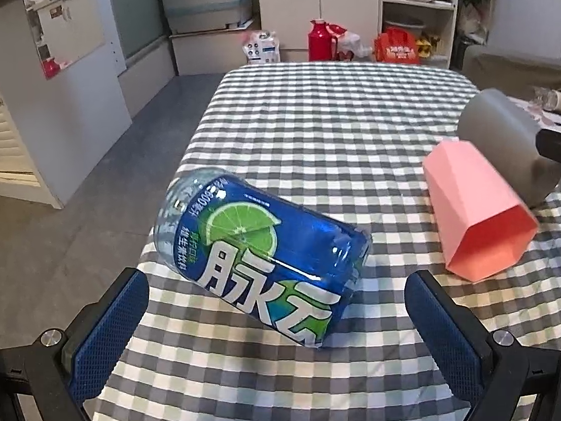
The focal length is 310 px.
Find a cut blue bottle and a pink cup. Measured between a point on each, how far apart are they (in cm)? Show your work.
Cut blue bottle: at (262, 252), depth ≈ 13.7 cm
Pink cup: at (475, 211), depth ≈ 15.3 cm
Offset in the image plane ≈ 12.1 cm
Depth offset = 15.3 - 13.7 = 1.6 cm
Distance = √(offset in the image plane² + depth offset²) = √(12.1² + 1.6²) = 12.2 cm
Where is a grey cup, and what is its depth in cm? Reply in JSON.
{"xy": [508, 145], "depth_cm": 20.9}
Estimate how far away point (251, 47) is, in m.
1.641
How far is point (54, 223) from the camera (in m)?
0.949
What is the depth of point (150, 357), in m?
0.156
